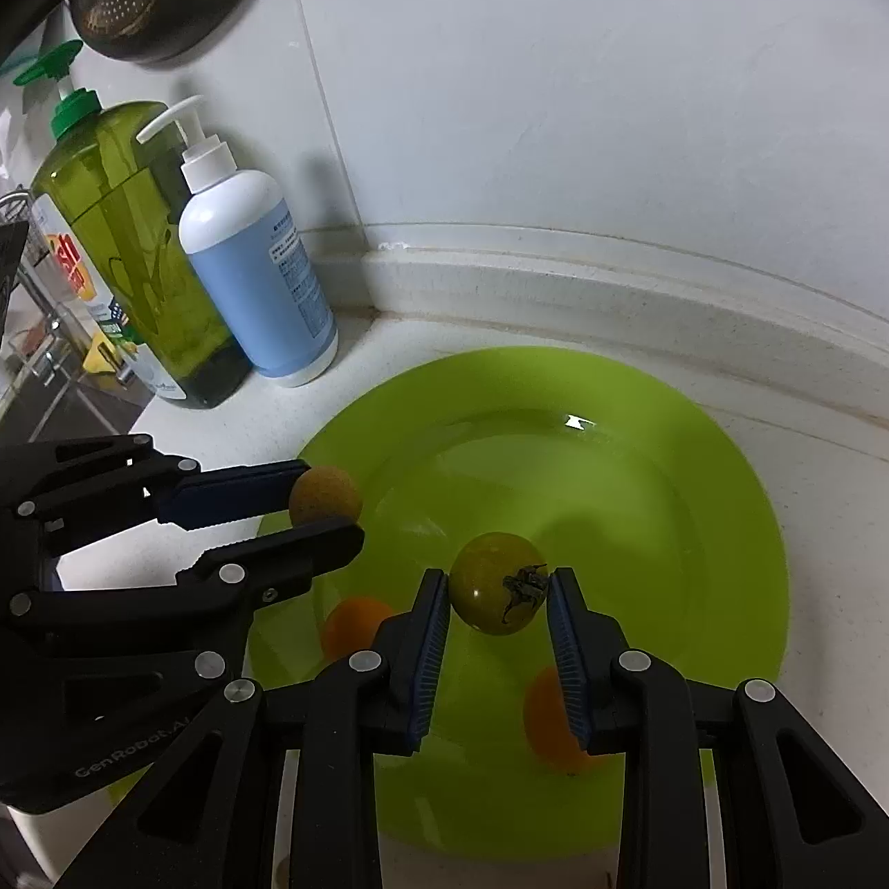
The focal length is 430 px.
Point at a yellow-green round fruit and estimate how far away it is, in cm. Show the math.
Location: (497, 578)
Opposite edges: (470, 625), (525, 539)
Apparent size = √((525 - 470)² + (625 - 539)²) = 102 px
Real size ≈ 2.9 cm
Depth = focal length · real size / apparent size = 430 · 2.9 / 102 = 12.2 cm
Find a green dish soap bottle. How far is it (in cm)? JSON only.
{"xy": [151, 306], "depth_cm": 17.2}
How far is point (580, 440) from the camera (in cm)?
19.2
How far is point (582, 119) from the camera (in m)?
0.142
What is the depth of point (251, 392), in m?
0.249
